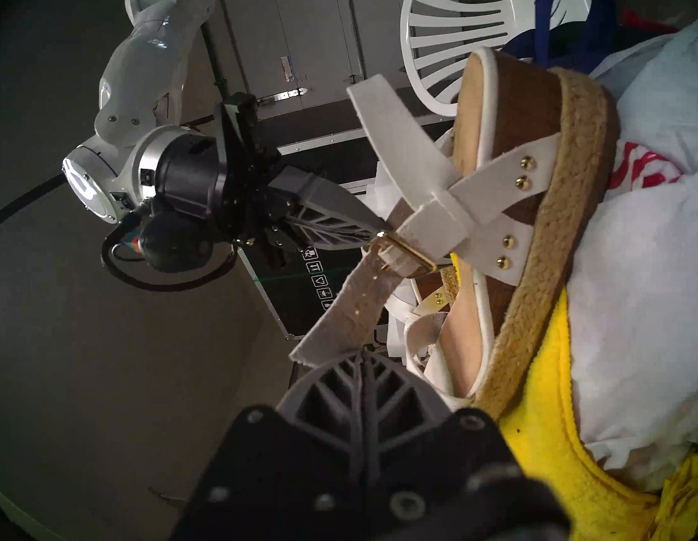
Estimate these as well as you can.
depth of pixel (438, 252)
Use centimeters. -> About 12.7 cm.
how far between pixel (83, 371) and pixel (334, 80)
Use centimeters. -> About 303.4 cm.
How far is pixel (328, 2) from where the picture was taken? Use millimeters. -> About 2290 mm.
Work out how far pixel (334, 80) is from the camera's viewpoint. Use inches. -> About 106.1 in.
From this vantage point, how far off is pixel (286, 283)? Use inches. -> About 60.7 in.
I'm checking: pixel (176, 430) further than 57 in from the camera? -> Yes.
